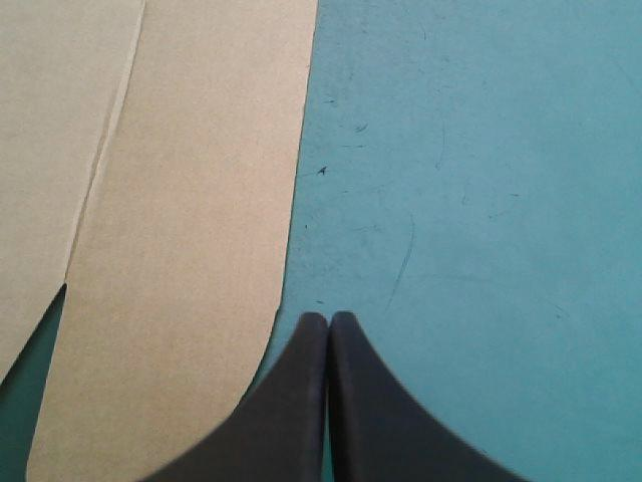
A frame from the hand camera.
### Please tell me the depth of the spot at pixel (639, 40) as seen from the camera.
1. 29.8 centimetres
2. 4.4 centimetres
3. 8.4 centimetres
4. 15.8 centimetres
1. 29.8 centimetres

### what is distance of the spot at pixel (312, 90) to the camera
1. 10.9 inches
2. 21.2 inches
1. 10.9 inches

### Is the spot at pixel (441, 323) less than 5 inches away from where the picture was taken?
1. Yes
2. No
2. No

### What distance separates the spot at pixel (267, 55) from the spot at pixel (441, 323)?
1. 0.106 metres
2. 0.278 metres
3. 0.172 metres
3. 0.172 metres

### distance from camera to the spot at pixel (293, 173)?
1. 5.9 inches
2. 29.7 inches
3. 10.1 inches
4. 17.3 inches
3. 10.1 inches

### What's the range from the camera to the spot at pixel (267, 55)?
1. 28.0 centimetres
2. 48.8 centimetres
1. 28.0 centimetres

